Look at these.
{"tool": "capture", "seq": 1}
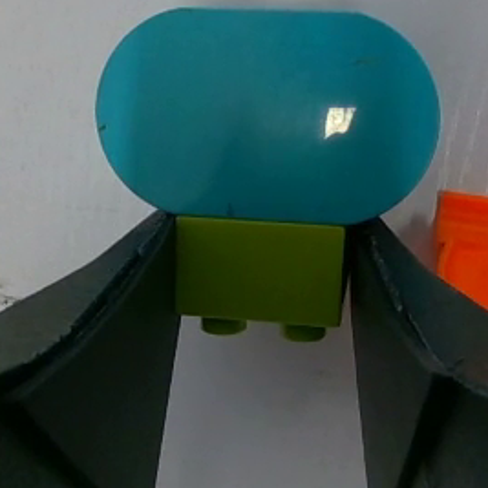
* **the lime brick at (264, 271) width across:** 1.8 cm
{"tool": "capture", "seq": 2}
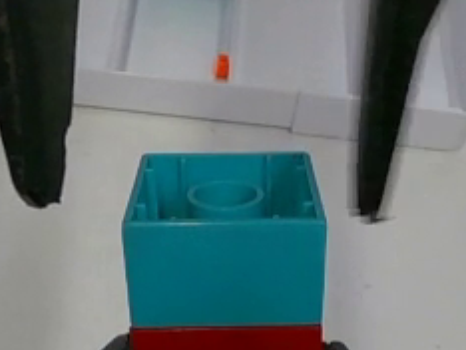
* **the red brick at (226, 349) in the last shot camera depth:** 13.0 cm
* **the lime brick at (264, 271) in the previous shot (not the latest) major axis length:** 3.0 cm
